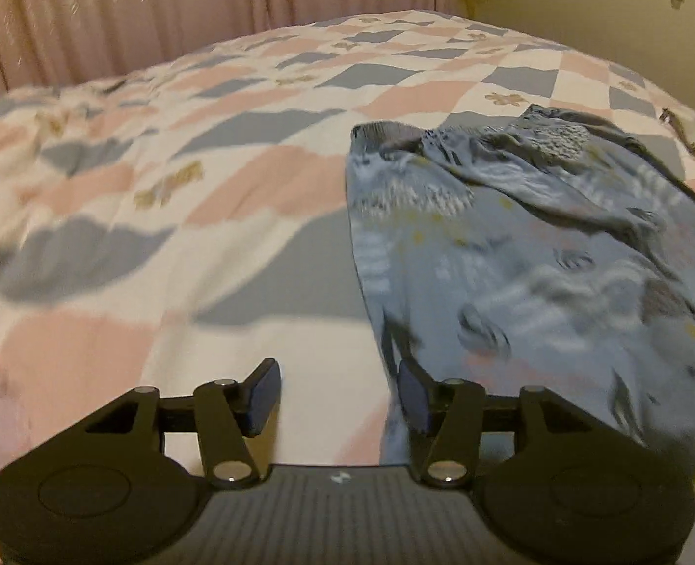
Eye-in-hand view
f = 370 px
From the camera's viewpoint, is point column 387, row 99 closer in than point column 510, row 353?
No.
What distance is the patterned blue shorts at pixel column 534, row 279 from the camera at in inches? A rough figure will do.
Roughly 8 in.
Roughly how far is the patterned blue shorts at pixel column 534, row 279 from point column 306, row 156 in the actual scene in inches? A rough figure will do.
Roughly 9 in.
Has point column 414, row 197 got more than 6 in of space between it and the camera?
Yes.
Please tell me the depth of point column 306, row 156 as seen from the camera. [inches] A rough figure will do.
Roughly 14 in.
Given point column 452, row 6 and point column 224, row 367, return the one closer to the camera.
Point column 224, row 367.
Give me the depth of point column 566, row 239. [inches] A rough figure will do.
Roughly 9 in.
